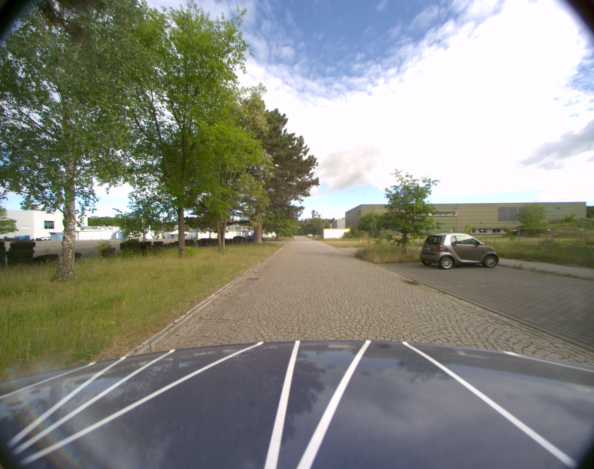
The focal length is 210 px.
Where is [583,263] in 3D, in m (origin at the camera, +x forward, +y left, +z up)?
(8.48, -11.60, -1.07)

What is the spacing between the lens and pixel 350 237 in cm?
4881

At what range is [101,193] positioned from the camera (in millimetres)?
9475

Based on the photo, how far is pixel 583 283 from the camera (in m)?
6.53

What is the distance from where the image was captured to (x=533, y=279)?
7.29 metres

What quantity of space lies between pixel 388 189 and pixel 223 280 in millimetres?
11215

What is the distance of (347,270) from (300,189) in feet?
63.5

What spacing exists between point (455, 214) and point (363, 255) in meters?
66.3

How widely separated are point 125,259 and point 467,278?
1571 cm

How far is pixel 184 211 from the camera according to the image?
1162 cm

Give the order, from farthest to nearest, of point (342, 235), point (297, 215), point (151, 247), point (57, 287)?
point (342, 235)
point (297, 215)
point (151, 247)
point (57, 287)

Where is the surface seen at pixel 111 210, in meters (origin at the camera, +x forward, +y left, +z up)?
(11.61, 10.39, 1.47)

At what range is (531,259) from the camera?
407 inches

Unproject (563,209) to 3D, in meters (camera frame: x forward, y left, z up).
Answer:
(63.01, -80.28, 8.37)

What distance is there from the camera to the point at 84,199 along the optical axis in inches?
305

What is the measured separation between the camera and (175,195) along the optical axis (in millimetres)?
9631

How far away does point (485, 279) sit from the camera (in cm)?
753

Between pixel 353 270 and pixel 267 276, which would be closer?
pixel 267 276

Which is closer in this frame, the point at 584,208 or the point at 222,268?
the point at 222,268

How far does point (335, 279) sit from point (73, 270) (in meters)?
8.25

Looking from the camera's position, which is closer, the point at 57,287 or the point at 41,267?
the point at 57,287

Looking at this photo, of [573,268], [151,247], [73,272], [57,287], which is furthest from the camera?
[151,247]

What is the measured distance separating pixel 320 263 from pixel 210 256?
6.04 metres
